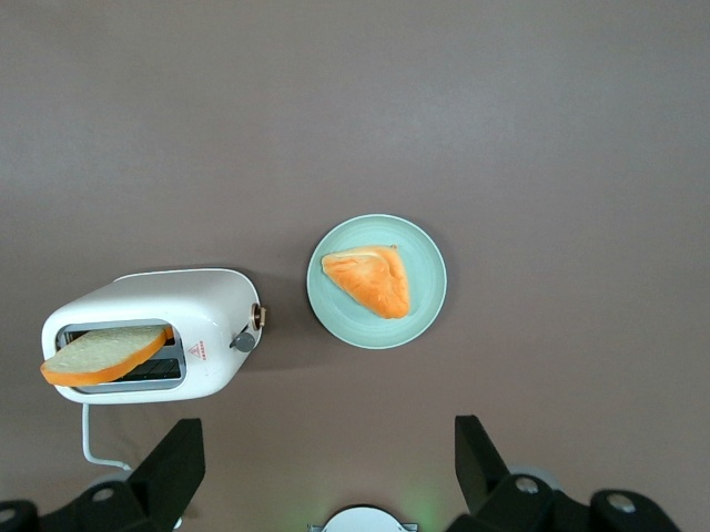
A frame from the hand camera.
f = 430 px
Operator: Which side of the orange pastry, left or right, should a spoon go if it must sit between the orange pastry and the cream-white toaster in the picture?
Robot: Left.
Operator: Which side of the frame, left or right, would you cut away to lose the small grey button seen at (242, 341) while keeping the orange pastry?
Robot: Left.
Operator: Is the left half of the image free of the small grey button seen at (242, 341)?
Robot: No.
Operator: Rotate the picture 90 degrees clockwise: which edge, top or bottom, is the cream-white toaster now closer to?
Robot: Top.
